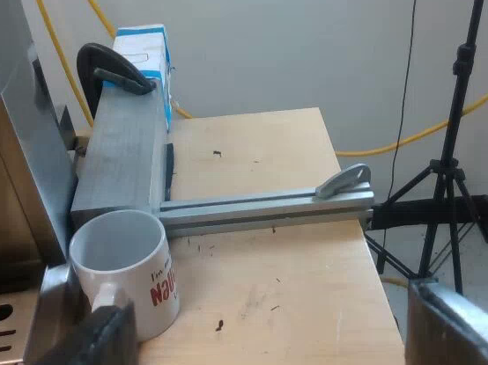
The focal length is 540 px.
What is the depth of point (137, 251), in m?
0.51
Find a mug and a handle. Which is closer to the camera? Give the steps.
Mug: pixel (118, 252), depth ≈ 50.5 cm
Handle: pixel (110, 295), depth ≈ 43.3 cm
Comparison: 43.3 < 50.5
Answer: handle
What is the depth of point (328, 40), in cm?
129.2
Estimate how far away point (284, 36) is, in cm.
127.6
